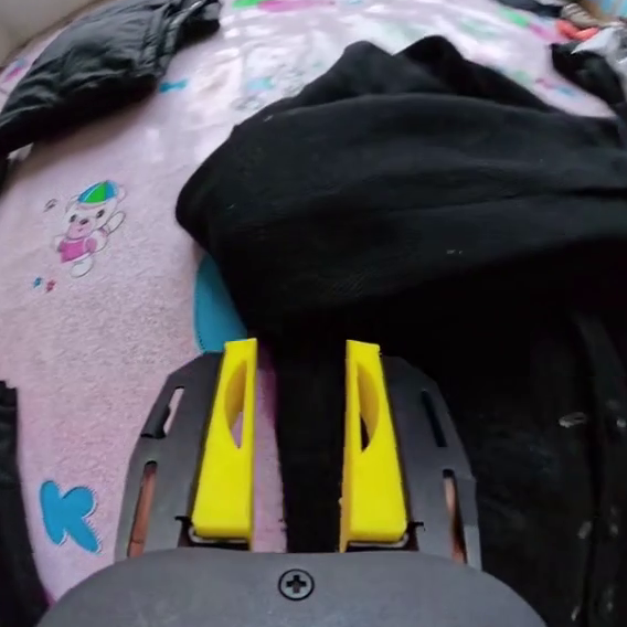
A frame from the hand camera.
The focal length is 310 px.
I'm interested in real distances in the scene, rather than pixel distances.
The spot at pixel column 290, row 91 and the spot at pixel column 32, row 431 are four hundred seventy millimetres apart.
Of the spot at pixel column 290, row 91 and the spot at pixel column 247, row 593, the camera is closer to the spot at pixel column 247, row 593.
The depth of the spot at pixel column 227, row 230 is one hundred eighty-one millimetres.
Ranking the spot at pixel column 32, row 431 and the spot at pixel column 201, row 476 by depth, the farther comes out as the spot at pixel column 32, row 431.
